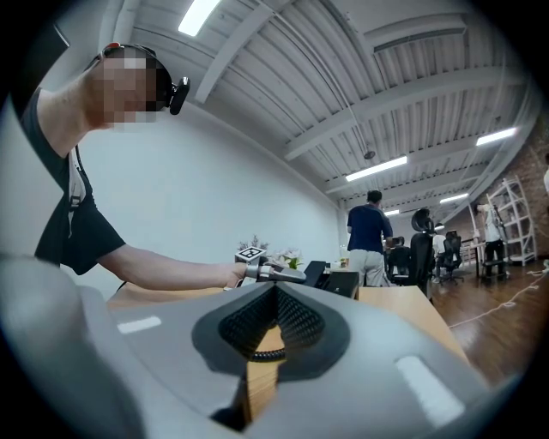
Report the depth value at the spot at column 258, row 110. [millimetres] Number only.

1661

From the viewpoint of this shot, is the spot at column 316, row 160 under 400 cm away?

yes

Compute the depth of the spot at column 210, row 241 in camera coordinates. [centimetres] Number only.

130.5

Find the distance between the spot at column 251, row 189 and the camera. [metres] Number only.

1.793

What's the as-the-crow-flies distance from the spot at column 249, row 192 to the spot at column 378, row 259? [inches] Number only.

68.7

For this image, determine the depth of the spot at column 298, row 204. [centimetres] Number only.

255.1

